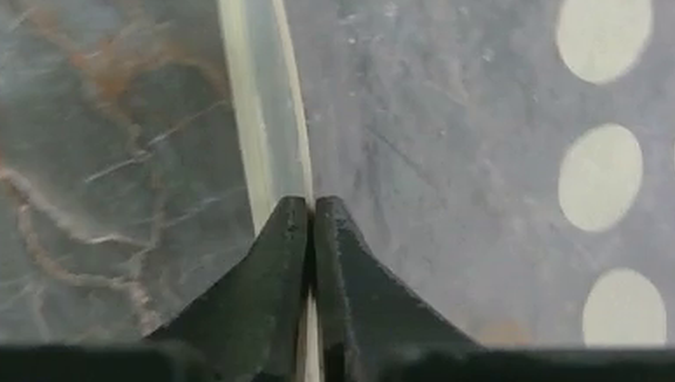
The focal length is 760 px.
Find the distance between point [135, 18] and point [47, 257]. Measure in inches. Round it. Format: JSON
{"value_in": 2}
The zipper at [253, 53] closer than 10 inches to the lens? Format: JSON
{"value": true}
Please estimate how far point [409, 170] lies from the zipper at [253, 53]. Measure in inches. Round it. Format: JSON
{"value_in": 2}
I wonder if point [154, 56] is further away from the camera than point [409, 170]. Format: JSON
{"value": false}
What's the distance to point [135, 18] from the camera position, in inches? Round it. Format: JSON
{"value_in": 5}
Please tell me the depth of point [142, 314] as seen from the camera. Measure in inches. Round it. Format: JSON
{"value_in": 6}
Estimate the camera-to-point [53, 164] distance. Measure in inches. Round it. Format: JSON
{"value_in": 6}
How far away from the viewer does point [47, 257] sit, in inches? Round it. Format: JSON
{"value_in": 6}
